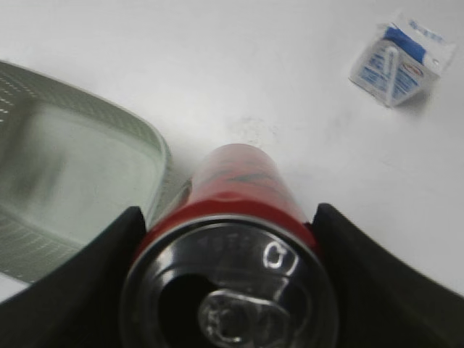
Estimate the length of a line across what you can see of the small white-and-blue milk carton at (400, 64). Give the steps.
True size ≈ 9.1 cm
Endpoints: (376, 98), (426, 29)
Size in the image = √((426 - 376)² + (98 - 29)²) = 85 px
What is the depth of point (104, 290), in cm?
8.2
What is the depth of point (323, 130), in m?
0.41
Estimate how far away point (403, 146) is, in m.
0.41
